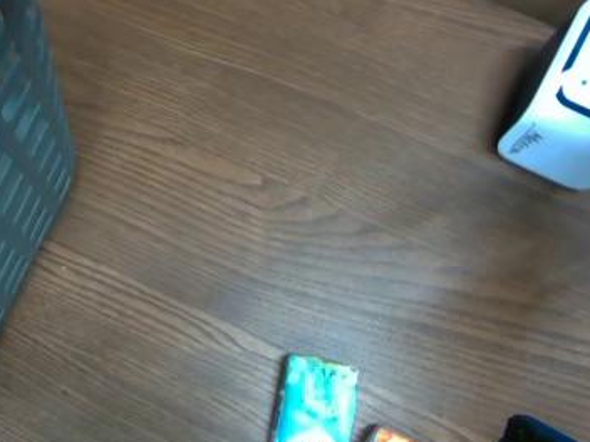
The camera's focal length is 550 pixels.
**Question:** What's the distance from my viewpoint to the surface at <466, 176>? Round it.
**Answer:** The depth is 49cm.

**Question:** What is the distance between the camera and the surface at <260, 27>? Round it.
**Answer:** About 50cm from the camera.

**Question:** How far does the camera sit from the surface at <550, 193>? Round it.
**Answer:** 49cm or so.

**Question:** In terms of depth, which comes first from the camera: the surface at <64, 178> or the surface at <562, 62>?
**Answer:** The surface at <64, 178>, I think.

